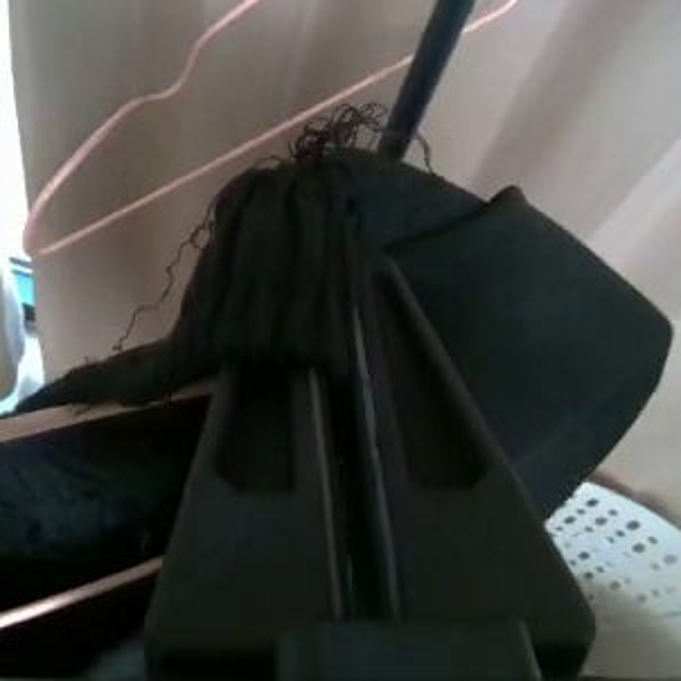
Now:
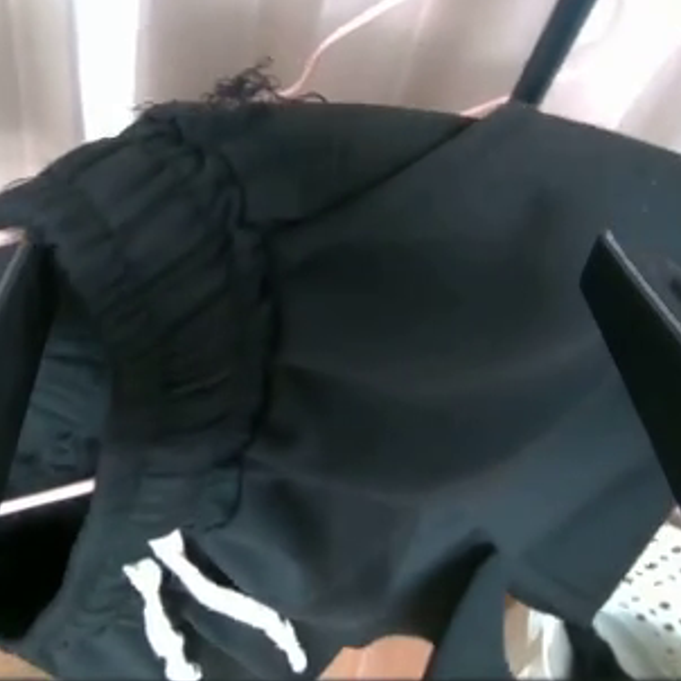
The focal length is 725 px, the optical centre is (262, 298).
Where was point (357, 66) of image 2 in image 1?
[249, 44]
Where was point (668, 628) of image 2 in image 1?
[590, 575]
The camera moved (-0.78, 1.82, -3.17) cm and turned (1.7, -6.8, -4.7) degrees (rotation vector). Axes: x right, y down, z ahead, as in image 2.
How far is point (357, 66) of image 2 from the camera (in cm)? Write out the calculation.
Same point in image 1: (249, 44)
Lens distortion: small
Corrected for the turn = (249, 44) rotated by (-1.7, 6.8, 4.7) degrees = (355, 70)
Parallax in y = 70 − 66 = 4 px, too small to triangulate
Depth ≈ 71.1 cm
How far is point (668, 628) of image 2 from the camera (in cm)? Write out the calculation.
Same point in image 1: (590, 575)
Lens distortion: too large to triangulate
Depth ≈ 116.9 cm
